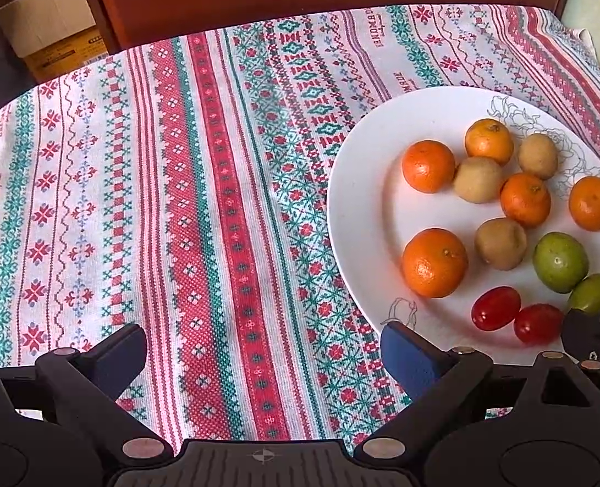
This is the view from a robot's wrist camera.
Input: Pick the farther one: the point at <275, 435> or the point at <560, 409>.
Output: The point at <275, 435>, I'd say.
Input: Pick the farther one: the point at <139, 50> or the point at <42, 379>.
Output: The point at <139, 50>, I'd say.
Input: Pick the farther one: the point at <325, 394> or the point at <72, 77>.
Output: The point at <72, 77>, I'd say.
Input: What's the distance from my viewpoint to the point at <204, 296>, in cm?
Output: 20.4 centimetres.
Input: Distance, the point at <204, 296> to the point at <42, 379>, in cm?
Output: Just about 12.8 centimetres.
